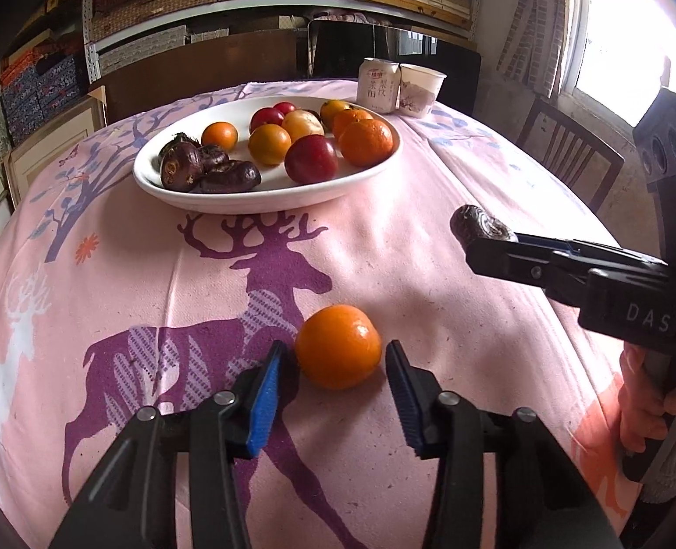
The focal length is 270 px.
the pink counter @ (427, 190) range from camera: 0.229 meters
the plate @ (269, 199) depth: 0.147 meters
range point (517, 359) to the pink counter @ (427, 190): 0.164 meters
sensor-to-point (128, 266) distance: 0.149 meters
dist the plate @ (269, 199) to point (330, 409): 0.116 meters
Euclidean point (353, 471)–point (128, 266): 0.188 meters
